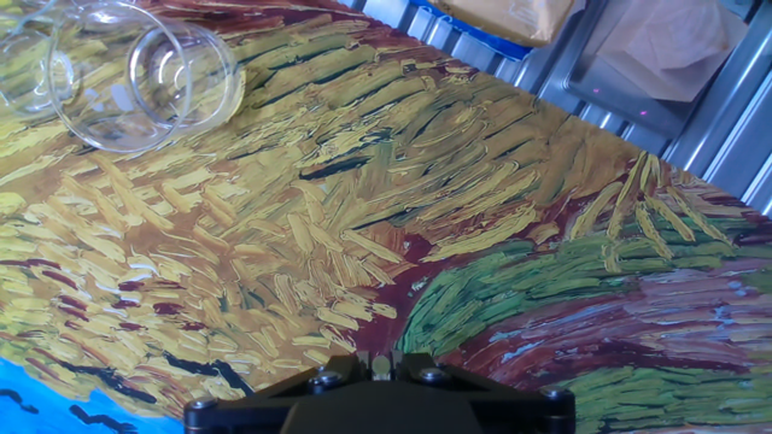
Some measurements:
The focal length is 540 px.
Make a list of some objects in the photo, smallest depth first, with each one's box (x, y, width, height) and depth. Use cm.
clear wine glass: [128, 22, 116, 113], 43.5 cm
clear glass cup: [46, 2, 198, 150], 44.5 cm
clear wine glass: [0, 30, 53, 91], 46.0 cm

